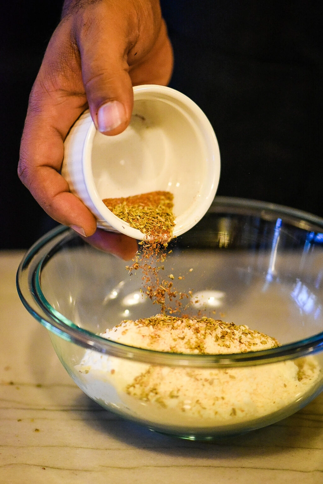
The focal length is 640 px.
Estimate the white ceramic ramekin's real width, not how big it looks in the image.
I'd put it at 9.0 centimetres.
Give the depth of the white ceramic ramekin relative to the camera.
It's about 39.3 centimetres away.
